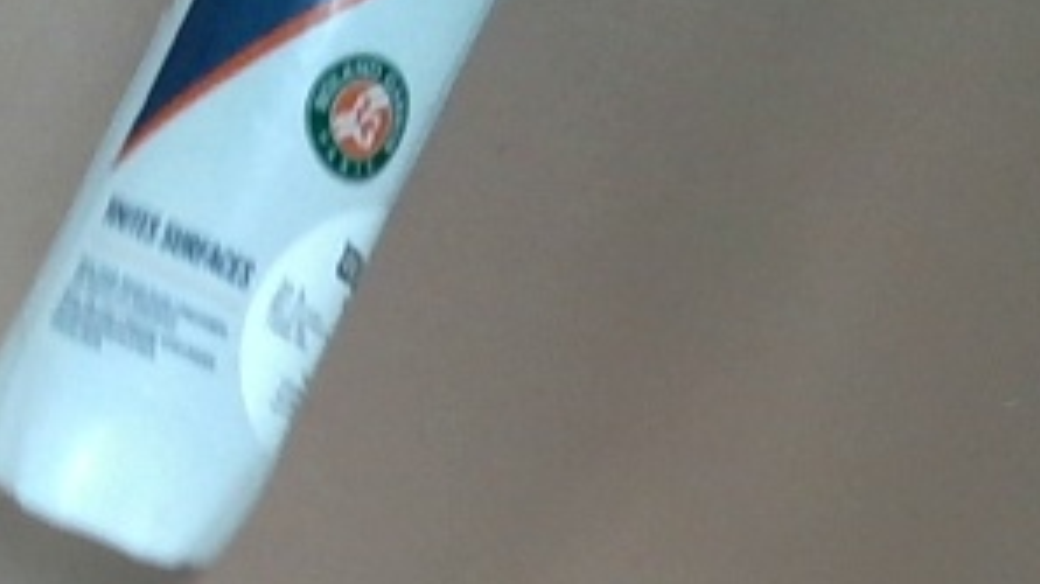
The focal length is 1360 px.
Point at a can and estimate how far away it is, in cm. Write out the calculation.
Location: (257, 159)
Opposite edges: (143, 63), (401, 189)
Span in the image = sqrt((401 - 143)**2 + (189 - 63)**2) = 287 px
True span ~ 6.9 cm
Depth = focal length * true span / span in the image = 1360 * 6.9 / 287 = 32.7 cm
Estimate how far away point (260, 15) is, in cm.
31.6
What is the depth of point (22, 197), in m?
0.374
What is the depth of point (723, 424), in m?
0.446
